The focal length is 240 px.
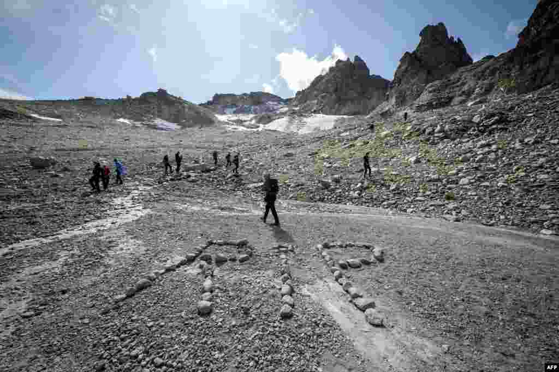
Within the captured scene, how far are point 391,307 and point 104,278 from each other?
695 cm

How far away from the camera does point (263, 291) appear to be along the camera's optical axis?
546 centimetres

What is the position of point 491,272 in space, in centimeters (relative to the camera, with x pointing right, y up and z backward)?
(587, -241, -668)

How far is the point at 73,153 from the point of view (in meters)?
28.0

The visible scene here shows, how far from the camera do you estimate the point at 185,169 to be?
2412cm

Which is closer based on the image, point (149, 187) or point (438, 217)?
point (438, 217)

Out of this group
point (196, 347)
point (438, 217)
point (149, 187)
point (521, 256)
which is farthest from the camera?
point (149, 187)

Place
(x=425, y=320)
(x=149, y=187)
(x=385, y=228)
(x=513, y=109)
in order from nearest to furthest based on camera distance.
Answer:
(x=425, y=320), (x=385, y=228), (x=149, y=187), (x=513, y=109)

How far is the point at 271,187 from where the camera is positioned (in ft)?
33.0

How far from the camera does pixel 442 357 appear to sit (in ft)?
13.1

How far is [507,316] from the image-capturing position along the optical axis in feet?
16.4

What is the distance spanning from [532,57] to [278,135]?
48.1 meters

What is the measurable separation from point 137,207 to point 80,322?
338 inches

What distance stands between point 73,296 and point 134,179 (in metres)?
16.2

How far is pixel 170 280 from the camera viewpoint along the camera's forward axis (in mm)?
5895

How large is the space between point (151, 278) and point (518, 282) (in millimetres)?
9305

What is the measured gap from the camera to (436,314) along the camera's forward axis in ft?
16.6

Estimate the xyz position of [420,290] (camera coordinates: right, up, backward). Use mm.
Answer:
(3439, -2564, -5883)

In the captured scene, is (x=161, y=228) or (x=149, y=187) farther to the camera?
(x=149, y=187)

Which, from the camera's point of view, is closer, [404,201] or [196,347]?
[196,347]

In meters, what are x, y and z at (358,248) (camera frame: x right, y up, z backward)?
(2.72, -2.17, -8.30)

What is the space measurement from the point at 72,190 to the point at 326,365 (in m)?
18.0

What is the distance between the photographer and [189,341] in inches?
163
